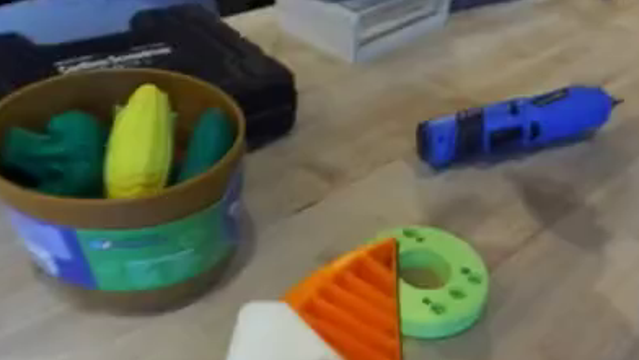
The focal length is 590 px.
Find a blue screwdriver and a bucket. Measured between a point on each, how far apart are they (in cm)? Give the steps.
Blue screwdriver: pixel (524, 124), depth ≈ 51.1 cm
Bucket: pixel (136, 253), depth ≈ 31.2 cm
Difference across the image ≈ 26.8 cm
Depth difference = 51.1 − 31.2 = 19.9 cm
Total distance = √(difference across the image² + depth difference²) = √(26.8² + 19.9²) = 33.4 cm
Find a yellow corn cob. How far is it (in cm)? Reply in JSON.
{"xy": [139, 150], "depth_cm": 32.6}
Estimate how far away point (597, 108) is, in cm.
54.4
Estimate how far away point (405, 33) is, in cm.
67.7
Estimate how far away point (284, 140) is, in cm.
50.7
